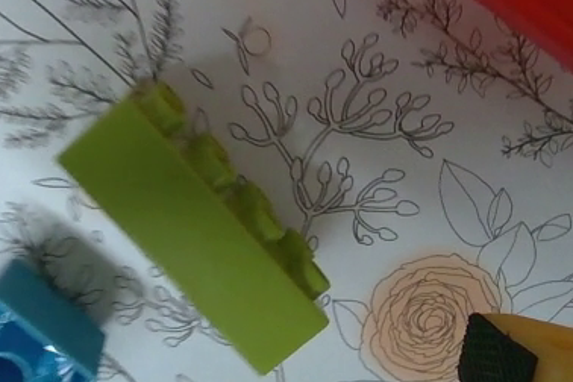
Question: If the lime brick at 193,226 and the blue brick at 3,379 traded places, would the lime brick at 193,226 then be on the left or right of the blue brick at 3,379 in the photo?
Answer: left

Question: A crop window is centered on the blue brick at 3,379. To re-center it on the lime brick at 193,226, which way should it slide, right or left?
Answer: right

